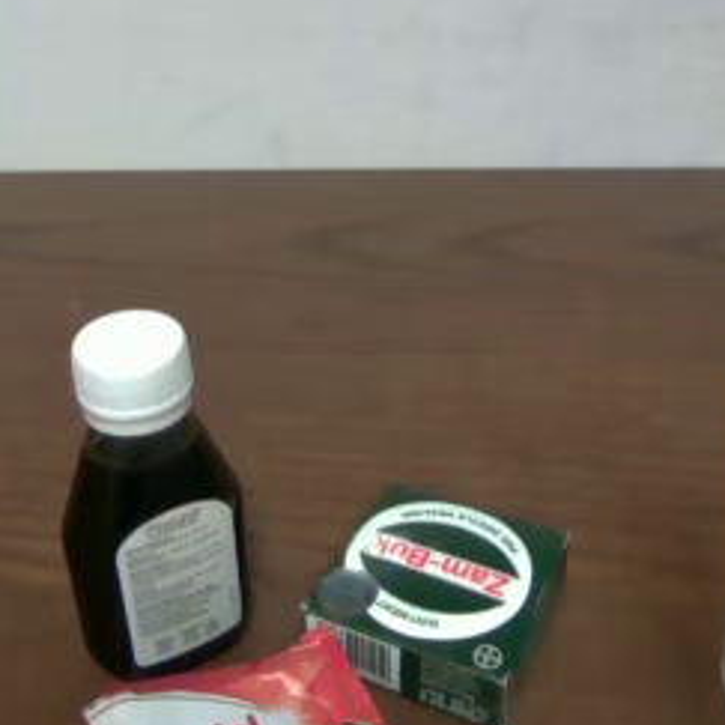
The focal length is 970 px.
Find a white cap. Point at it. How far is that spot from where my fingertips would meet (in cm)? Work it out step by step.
Where the fingertips would meet: pixel (280, 668), depth ≈ 9.5 cm
White cap: pixel (132, 365), depth ≈ 24.3 cm
Forward = object depth - fingertip depth = 24.3 - 9.5 = 14.8 cm
Right of the fingertips ≈ -3.9 cm
Down from the fingertips ≈ -2.4 cm
Total distance = sqrt(forward^2 + right^2 + down^2) = sqrt(14.8^2 + (-3.9)^2 + (-2.4)^2) = 15.5 cm
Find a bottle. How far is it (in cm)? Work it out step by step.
Pixel: (156, 514)
Edges: (70, 498), (240, 488)
Size in pixels = sqrt((240 - 70)^2 + (498 - 488)^2) = 170 px
Real size ≈ 4.8 cm
Distance = focal length * real size / size in pixels = 970 * 4.8 / 170 = 27.4 cm
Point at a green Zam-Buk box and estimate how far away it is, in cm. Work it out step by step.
Pixel: (437, 595)
Edges: (343, 558), (542, 636)
Size in pixels = sqrt((542 - 343)^2 + (636 - 558)^2) = 214 px
Real size ≈ 6.2 cm
Distance = focal length * real size / size in pixels = 970 * 6.2 / 214 = 28.1 cm
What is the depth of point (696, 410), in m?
0.40
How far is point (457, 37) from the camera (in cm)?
56.3
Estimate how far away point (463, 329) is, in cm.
45.2
